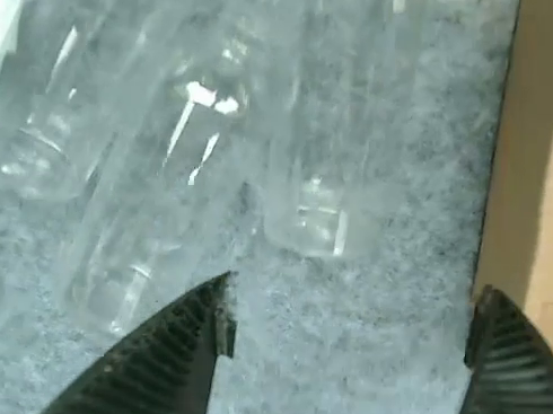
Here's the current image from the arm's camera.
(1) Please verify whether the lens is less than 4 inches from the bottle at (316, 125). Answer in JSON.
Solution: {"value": false}
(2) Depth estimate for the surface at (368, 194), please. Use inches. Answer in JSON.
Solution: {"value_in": 7.5}
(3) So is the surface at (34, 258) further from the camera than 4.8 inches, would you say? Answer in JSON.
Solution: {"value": true}
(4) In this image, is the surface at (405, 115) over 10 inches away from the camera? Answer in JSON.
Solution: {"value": false}
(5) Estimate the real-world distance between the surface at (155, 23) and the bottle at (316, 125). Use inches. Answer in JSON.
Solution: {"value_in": 2.6}
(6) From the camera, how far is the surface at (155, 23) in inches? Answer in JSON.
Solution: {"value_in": 6.8}
